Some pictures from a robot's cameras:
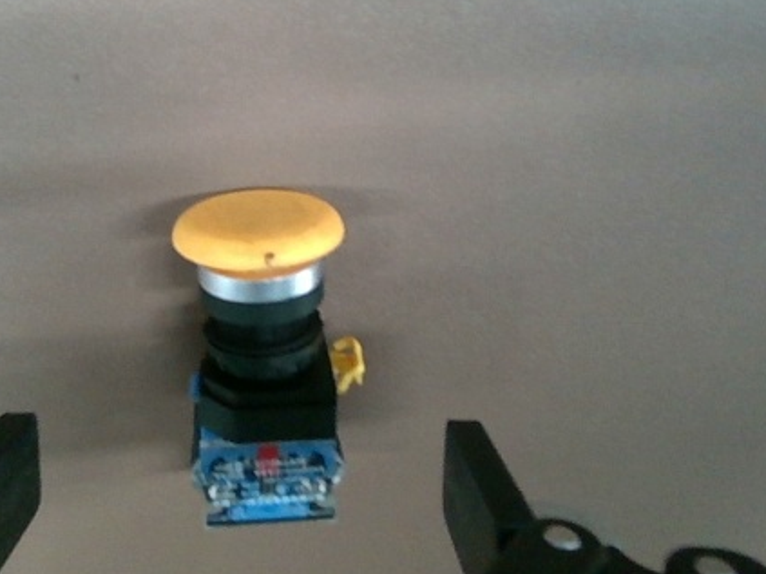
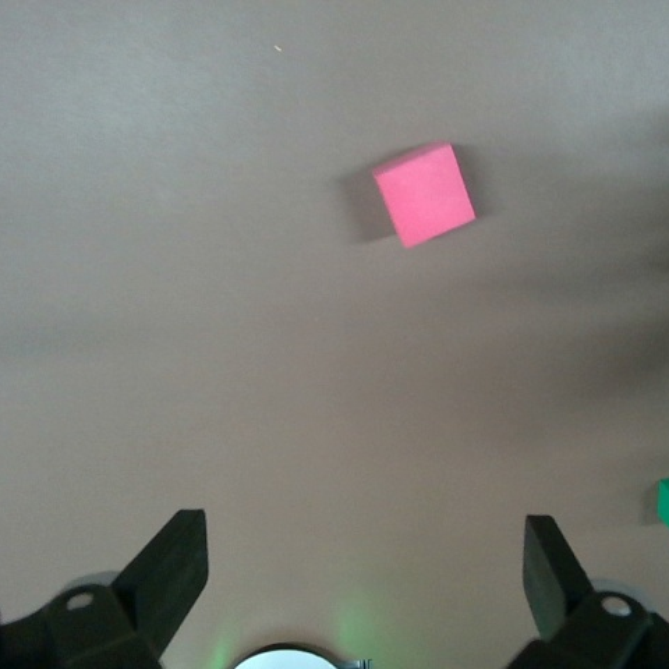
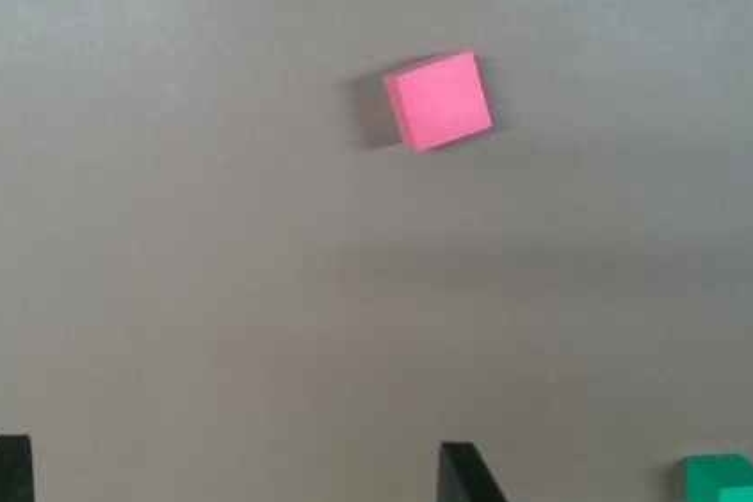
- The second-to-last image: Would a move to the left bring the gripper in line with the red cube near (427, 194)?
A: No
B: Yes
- A
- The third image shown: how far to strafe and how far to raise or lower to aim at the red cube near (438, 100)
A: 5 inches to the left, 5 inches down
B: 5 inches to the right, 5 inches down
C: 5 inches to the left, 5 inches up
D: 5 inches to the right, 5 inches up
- D
